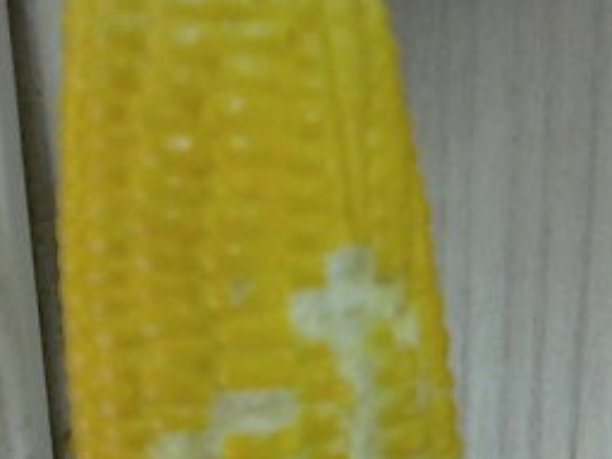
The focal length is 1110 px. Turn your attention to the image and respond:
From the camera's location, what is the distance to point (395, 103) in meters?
0.126

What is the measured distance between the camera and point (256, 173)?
11.5cm

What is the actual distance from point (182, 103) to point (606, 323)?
0.579 ft

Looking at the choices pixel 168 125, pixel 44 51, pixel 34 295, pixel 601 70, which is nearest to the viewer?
pixel 168 125

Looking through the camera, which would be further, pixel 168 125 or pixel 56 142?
pixel 56 142

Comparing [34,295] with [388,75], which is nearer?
[388,75]

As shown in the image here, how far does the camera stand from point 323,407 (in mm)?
117

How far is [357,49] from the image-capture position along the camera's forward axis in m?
0.122

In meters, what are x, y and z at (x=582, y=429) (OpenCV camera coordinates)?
(0.066, 0.048, 0.272)

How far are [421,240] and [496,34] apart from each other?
0.131 meters

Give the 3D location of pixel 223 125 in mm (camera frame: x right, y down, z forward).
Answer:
(-9, -11, 115)

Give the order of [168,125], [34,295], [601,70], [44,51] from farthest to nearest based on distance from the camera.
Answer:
[601,70]
[44,51]
[34,295]
[168,125]

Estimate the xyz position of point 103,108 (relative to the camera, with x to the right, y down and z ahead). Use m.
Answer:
(-0.022, -0.013, 0.118)

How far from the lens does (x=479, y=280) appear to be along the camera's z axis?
26.0 cm

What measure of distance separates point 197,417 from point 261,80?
0.118ft

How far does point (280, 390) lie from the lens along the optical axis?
0.116m

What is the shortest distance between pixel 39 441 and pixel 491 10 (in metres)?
0.132

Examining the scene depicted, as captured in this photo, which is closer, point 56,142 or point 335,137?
point 335,137

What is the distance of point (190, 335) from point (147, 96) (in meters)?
0.025

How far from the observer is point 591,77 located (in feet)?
0.835

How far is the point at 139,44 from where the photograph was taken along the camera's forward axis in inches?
4.60

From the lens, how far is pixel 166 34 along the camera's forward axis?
116mm
